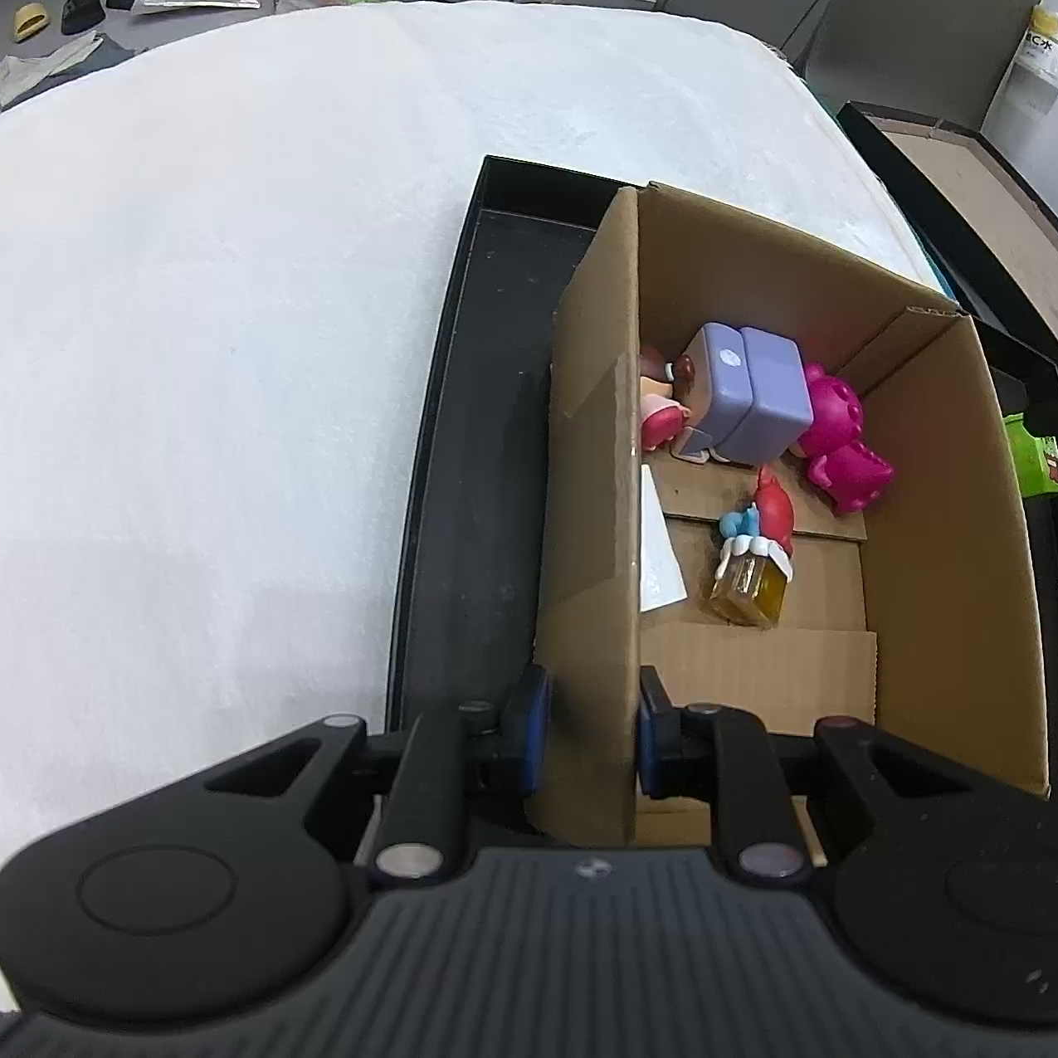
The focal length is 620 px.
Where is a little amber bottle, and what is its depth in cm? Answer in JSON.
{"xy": [751, 590], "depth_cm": 23.0}
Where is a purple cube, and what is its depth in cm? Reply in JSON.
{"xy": [743, 401], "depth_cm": 23.1}
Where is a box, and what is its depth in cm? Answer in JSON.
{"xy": [764, 477], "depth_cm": 24.7}
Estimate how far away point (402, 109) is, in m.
0.293
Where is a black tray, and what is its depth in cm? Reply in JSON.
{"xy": [464, 443], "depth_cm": 24.7}
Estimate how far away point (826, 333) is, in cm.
24.9
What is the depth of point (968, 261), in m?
0.452
